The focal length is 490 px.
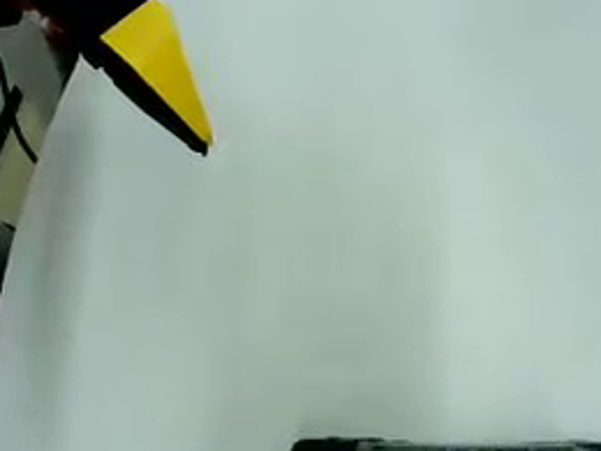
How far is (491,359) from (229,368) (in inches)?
4.37

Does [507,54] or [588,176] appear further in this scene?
[507,54]

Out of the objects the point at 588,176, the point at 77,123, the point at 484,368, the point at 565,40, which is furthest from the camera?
the point at 77,123

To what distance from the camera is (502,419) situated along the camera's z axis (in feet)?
0.562

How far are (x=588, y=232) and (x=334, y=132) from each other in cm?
13.2

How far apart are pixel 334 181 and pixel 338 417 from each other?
10.8 centimetres

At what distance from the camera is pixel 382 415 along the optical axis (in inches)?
7.18

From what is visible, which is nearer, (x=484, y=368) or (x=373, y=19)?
(x=484, y=368)

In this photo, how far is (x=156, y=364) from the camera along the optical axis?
212 mm

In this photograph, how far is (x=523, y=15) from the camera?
26.1cm

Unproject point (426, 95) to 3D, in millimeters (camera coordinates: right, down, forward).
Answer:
(63, -69, 244)

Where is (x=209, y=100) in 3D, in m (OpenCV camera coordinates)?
(-0.052, -0.072, 0.272)

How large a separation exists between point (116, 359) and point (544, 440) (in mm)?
195

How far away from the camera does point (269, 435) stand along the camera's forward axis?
0.617 feet

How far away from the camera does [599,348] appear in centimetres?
17.4

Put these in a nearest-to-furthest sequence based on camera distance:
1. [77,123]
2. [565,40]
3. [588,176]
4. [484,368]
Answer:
[484,368], [588,176], [565,40], [77,123]

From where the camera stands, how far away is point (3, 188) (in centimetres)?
130.3

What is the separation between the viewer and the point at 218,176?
0.247 metres

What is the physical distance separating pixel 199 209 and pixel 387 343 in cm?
11.3

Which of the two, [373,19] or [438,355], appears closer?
[438,355]

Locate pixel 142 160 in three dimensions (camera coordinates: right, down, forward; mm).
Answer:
(-88, -38, 264)

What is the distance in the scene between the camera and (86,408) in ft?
0.690
